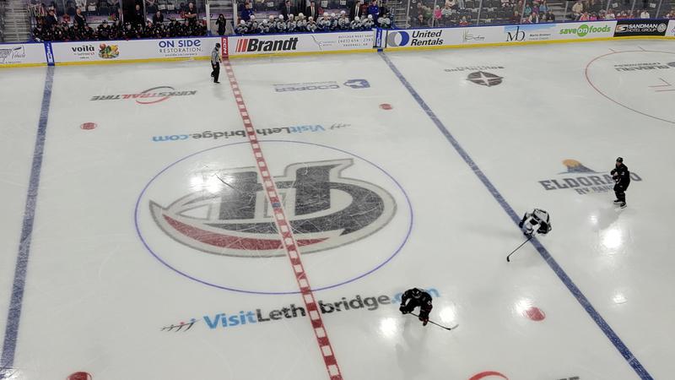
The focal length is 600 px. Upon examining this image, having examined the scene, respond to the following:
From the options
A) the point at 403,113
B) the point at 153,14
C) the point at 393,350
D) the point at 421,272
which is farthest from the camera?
the point at 153,14

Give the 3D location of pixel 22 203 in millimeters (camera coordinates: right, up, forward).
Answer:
(-6268, -277, 11906)

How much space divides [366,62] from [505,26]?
5.97 meters

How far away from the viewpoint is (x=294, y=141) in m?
14.9

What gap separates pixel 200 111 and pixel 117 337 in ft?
27.6

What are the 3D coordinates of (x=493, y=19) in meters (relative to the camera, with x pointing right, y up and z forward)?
(6.13, 6.73, 23.56)

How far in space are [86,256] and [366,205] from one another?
5421 mm

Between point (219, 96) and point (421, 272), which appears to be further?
point (219, 96)

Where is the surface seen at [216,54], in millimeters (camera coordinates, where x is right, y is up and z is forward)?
(-3540, 3959, 17500)

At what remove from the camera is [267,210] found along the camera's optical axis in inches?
475

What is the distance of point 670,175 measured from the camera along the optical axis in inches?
557

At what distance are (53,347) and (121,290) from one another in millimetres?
1412

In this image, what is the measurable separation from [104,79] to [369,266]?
11465mm

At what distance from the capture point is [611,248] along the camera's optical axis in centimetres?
1162

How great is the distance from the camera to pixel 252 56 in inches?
804

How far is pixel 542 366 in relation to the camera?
354 inches

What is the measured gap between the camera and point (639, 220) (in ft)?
41.0

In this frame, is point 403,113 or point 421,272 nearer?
point 421,272

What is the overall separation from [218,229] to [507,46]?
15.5 meters

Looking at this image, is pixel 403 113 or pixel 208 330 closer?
pixel 208 330

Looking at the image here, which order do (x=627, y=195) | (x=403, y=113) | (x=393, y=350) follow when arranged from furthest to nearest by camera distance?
(x=403, y=113) > (x=627, y=195) > (x=393, y=350)

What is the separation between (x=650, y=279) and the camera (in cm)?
1087

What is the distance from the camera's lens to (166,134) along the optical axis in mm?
14914
